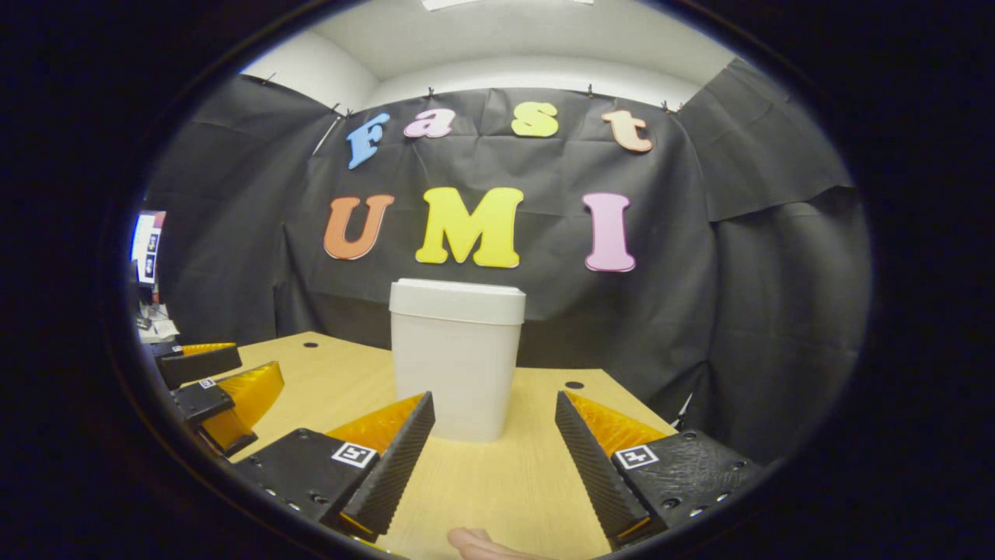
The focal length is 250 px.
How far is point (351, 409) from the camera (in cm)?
38.4
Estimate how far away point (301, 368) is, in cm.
49.2
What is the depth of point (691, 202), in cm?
68.4
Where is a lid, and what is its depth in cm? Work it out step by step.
Pixel: (488, 304)
Edge pixels: (390, 295), (524, 307)
Span in pixels = sqrt((524 - 390)^2 + (307 - 295)^2) = 135 px
Real span: about 19.4 cm
Depth = focal length * real span / span in pixels = 250 * 19.4 / 135 = 35.9 cm
